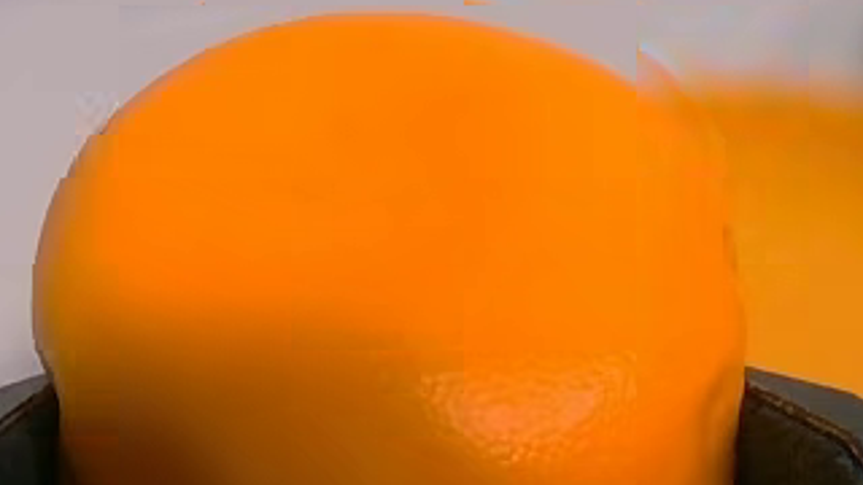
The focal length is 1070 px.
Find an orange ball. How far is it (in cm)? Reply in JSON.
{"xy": [389, 332], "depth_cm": 7.8}
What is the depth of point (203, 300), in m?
0.082
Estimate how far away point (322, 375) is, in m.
0.078
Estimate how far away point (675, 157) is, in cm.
9.4
